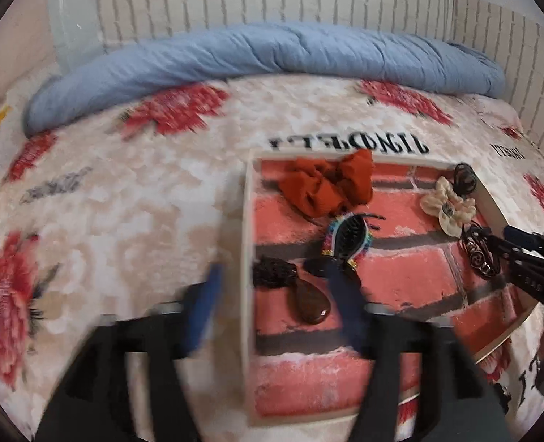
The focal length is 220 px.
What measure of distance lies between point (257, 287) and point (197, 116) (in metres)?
0.34

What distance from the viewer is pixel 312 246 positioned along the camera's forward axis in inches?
7.59

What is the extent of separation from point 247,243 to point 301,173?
0.09 m

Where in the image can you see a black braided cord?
(311,300)

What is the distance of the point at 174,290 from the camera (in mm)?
164

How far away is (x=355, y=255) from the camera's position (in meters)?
0.16

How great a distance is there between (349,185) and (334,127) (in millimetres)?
185

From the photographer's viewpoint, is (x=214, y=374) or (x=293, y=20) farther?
(x=293, y=20)

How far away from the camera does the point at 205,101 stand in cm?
40.9

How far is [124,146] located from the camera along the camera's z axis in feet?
1.02

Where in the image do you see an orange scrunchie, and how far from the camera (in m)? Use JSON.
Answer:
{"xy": [328, 188], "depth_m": 0.192}

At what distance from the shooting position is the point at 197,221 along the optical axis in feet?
0.69

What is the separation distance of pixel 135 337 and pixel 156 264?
0.415ft

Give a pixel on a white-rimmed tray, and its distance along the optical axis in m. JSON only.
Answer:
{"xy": [245, 234], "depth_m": 0.161}

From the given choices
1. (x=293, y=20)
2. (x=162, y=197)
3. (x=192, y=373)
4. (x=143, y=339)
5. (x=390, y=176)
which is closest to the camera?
(x=143, y=339)

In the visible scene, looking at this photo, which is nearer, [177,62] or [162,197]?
[162,197]

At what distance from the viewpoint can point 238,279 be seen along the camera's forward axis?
176 millimetres

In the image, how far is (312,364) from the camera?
0.433ft

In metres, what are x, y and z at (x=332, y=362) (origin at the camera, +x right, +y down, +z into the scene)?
(0.043, 0.101, 0.132)

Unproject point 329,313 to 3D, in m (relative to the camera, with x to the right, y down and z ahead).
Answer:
(0.043, 0.070, 0.154)
